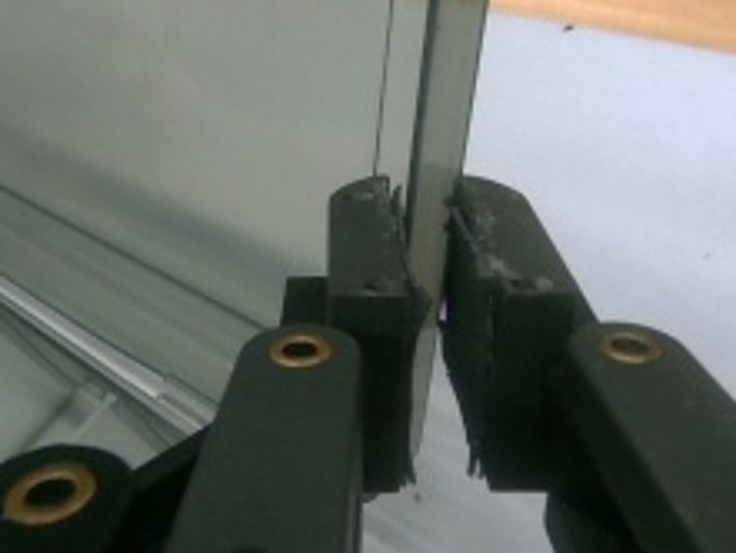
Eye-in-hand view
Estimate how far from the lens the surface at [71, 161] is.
approx. 17.3 cm
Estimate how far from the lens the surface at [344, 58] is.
approx. 11.0 cm
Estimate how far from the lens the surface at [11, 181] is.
approx. 18.7 cm
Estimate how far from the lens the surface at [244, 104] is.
approx. 13.1 cm
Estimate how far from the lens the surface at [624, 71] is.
approx. 21.4 cm
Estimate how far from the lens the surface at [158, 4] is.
approx. 13.7 cm
